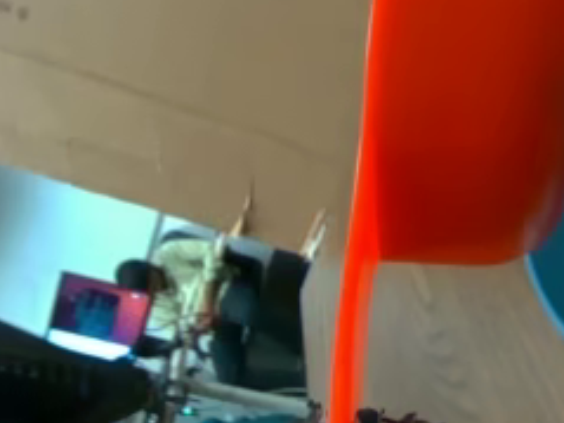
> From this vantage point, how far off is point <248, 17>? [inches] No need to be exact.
About 37 inches.
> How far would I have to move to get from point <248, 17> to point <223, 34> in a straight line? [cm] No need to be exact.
I'd say 4 centimeters.
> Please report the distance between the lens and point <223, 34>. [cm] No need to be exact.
It's roughly 96 centimeters from the lens.
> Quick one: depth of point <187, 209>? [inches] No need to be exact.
It's roughly 42 inches from the lens.
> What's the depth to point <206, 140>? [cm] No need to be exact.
Depth: 102 centimeters.
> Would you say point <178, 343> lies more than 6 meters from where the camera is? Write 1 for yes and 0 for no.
0
